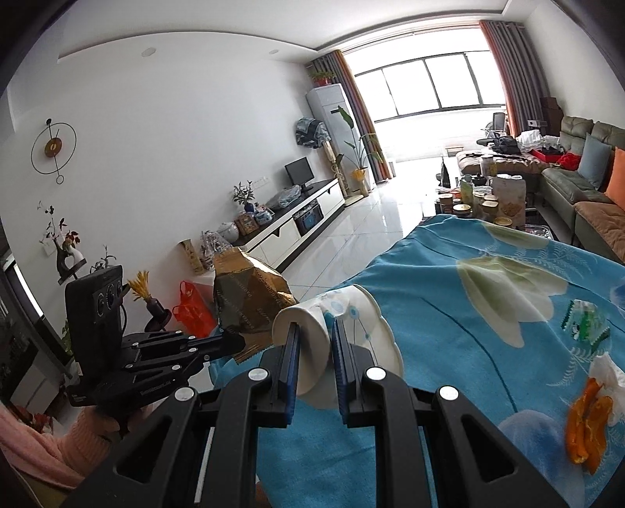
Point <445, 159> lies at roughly 3.48 meters from the camera.
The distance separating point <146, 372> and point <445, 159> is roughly 4.63 meters.
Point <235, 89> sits 1.93 meters from the camera.
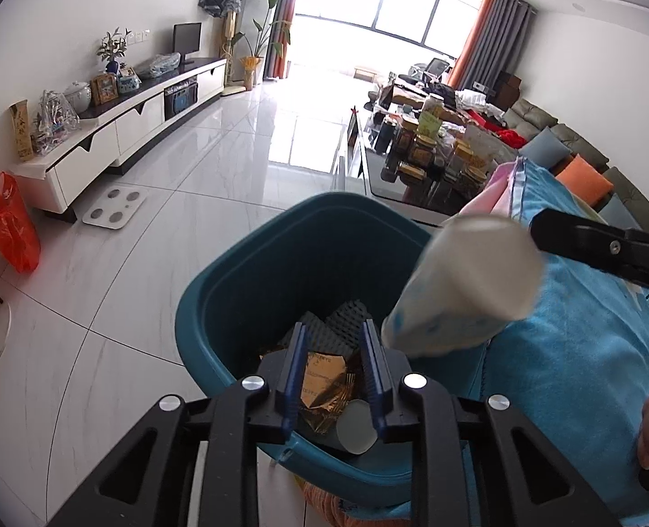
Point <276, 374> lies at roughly 0.08 meters from the camera.
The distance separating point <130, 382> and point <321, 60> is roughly 4.70 meters.
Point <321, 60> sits 3.61 meters from the camera.
